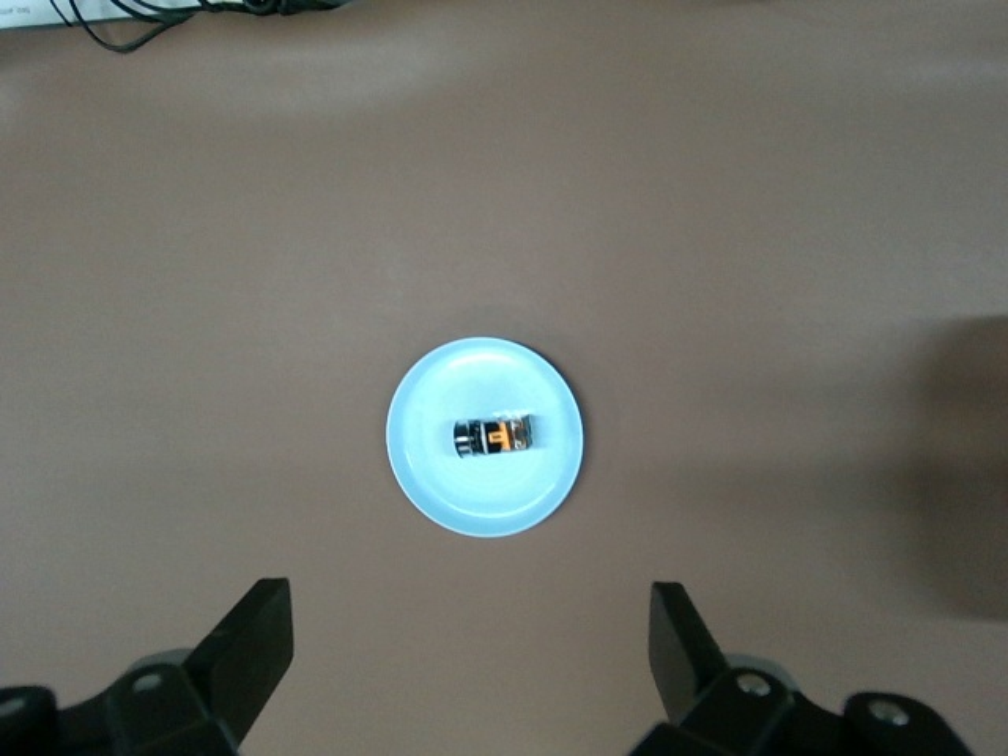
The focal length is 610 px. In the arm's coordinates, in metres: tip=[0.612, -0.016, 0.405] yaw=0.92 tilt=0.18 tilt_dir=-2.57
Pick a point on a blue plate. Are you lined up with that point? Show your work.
Blue plate: pixel (474, 378)
Where the gripper would land: (574, 440)
Error right in the image ≈ -0.093 m
Error up in the image ≈ 0.058 m
Image right, in the arm's axes = (cos(yaw), sin(yaw)) = (cos(0.92), sin(0.92)) = (0.606, 0.796)
Image up, in the arm's axes = (-sin(yaw), cos(yaw)) = (-0.796, 0.606)
Move = error right × image right + error up × image up = -0.093 × (0.606, 0.796) + 0.058 × (-0.796, 0.606) = (-0.103, -0.039) m
Goal = tip + move = (0.612, -0.016) + (-0.103, -0.039) = (0.509, -0.055) m
Length of the move = √((-0.103)² + (-0.039)²) = 0.110 m
Lined up (within 0.02 m)? 0.110 ≥ 0.02, so no
